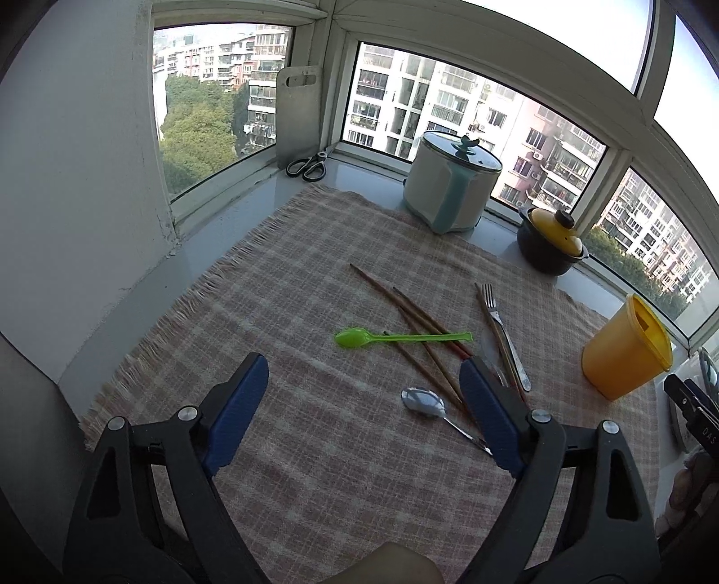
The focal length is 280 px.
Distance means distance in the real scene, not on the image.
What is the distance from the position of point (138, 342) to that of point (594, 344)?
2.244ft

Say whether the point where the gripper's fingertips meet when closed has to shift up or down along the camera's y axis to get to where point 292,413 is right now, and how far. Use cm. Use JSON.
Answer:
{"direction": "down", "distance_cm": 9.6}

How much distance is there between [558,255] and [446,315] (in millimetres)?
300

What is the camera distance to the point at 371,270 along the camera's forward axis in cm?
40.6

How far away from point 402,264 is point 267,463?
0.332m

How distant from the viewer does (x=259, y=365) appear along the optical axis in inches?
4.25

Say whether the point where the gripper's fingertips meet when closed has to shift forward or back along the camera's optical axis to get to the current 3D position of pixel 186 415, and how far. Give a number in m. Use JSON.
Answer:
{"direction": "back", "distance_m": 0.062}

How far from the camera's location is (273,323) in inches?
12.54

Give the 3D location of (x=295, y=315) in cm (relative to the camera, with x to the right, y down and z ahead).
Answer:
(-8.0, 3.8, 33.3)

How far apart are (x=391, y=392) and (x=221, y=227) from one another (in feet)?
1.192

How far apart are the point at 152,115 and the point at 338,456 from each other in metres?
0.449

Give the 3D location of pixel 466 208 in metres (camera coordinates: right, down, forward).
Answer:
(0.193, -0.138, 0.468)

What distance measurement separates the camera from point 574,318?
1.402ft

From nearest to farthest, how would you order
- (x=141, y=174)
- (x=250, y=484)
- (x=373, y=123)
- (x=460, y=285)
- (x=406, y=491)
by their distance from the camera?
(x=250, y=484)
(x=406, y=491)
(x=141, y=174)
(x=460, y=285)
(x=373, y=123)

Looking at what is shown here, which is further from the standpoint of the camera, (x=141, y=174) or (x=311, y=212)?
(x=311, y=212)

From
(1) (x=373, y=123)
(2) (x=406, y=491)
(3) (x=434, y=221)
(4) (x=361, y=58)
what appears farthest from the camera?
(1) (x=373, y=123)

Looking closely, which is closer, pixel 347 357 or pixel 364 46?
pixel 347 357

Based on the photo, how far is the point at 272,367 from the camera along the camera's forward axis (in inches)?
11.12

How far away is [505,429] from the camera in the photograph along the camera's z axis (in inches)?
2.72

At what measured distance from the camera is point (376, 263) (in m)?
0.418

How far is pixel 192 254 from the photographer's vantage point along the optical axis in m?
0.365

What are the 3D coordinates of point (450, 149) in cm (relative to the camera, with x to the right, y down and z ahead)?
(16.0, -23.9, 43.4)

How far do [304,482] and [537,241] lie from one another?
1.827 feet

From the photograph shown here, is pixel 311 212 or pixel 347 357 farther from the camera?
pixel 311 212

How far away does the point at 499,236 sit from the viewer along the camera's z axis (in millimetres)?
559

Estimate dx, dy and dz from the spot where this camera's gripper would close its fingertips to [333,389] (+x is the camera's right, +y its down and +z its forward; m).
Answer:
(-0.029, 0.078, 0.150)

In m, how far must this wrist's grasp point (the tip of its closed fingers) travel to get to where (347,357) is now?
0.185
